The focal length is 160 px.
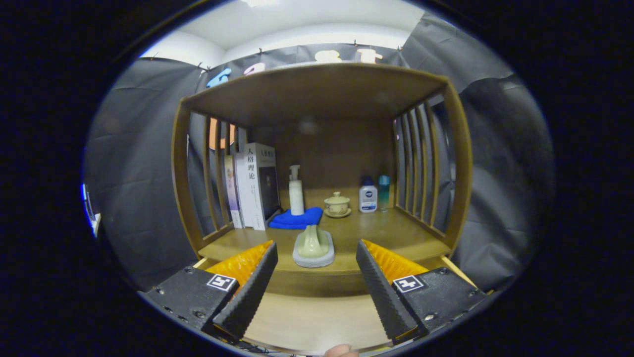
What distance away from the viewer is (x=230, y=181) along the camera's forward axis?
401mm

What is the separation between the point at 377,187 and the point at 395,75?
1.368 feet

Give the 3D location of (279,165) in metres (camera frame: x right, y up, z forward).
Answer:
(-0.151, 0.060, 0.562)

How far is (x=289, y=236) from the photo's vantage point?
0.37 m

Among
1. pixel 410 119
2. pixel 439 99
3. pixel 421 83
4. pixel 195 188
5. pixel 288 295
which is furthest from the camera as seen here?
pixel 195 188

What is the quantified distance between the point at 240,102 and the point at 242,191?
0.27 meters

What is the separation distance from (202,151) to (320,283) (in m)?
1.19

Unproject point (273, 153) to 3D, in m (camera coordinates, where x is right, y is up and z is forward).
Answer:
(-0.169, 0.109, 0.540)

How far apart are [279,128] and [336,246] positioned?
1.586 ft

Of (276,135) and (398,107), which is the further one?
(276,135)

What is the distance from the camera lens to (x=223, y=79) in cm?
83.6

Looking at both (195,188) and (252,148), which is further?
(195,188)

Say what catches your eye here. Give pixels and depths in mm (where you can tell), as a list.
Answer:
- pulled-out drawer (312, 317)
- countertop stand upright books (252, 191): 402 mm
- white pump bottle (295, 191): 518 mm
- small white bottle (368, 196): 507 mm
- lidded tea cup (338, 204): 476 mm
- wooden countertop (391, 233): 336 mm

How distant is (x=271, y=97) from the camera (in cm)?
30.3

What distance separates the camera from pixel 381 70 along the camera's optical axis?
195 millimetres

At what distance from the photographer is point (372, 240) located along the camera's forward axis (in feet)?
1.03

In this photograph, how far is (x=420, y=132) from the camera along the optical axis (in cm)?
32.2

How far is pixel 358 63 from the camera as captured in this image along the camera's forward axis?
184 mm
